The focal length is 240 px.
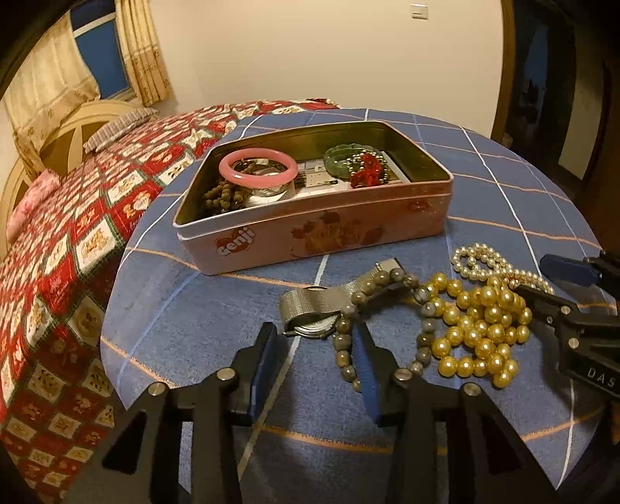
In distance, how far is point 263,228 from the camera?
0.477 feet

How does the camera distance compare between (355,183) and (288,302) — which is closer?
(288,302)

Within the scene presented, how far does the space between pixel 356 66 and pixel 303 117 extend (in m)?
1.173

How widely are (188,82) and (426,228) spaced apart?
2.604 metres

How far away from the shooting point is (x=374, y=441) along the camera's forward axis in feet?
0.274

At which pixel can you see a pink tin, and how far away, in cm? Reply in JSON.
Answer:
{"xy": [333, 236], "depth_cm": 15.8}

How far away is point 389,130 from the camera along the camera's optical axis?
223mm

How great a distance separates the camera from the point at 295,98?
1.429m

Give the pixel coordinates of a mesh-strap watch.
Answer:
(314,310)

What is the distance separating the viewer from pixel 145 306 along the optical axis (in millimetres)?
139

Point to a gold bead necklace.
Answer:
[481,330]

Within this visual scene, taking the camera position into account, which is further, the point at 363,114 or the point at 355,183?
the point at 363,114

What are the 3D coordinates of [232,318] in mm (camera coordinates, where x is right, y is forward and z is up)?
(-49, 138, -32)

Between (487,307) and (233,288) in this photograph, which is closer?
(487,307)

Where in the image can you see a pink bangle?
(257, 167)

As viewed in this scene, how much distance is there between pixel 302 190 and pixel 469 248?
0.161 m

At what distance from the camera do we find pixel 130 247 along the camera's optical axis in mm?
191

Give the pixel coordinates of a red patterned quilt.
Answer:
(78, 232)

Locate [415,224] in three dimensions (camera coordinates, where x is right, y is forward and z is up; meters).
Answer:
(0.074, 0.159, 0.031)

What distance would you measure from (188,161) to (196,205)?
9.63 inches

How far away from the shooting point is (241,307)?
0.474 feet

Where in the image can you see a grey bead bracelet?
(382, 306)

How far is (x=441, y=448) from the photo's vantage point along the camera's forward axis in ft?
0.245
